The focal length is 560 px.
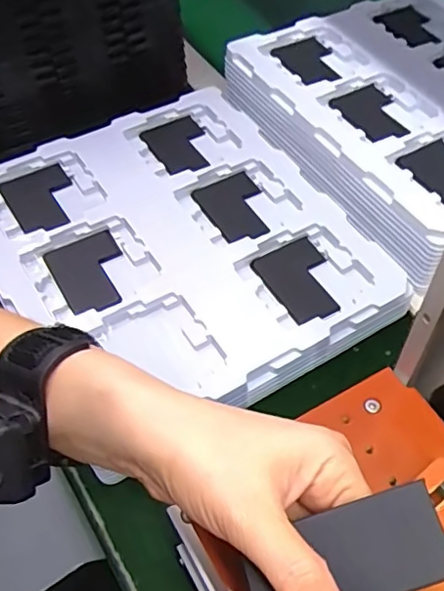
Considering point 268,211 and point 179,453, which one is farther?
point 268,211

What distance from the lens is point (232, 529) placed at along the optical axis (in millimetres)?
194

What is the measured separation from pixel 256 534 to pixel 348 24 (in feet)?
1.93

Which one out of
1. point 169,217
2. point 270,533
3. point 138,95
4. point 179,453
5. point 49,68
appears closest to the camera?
point 270,533

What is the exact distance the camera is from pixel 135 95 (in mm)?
612

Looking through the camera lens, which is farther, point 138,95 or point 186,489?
point 138,95

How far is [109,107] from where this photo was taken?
0.60 m

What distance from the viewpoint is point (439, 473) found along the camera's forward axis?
25.4 centimetres

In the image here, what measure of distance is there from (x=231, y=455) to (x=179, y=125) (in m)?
0.44

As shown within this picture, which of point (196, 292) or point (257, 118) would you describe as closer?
point (196, 292)

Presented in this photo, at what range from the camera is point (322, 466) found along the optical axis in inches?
8.39

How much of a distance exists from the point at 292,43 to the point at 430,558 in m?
0.54

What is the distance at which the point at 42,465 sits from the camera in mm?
259

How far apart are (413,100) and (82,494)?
17.87 inches

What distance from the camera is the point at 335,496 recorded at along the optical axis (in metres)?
0.21

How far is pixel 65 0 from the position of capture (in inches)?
20.50

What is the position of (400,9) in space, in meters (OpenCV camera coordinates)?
(0.198, -0.313, 0.642)

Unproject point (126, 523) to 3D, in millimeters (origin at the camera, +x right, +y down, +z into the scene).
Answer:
(-63, 151, 366)

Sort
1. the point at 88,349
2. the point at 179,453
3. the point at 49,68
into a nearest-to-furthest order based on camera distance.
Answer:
the point at 179,453, the point at 88,349, the point at 49,68

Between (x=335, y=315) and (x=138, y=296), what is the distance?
0.497ft

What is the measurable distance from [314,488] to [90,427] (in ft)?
0.33

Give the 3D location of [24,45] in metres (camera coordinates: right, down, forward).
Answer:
(-0.167, -0.212, 0.533)

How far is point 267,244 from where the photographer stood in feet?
1.55
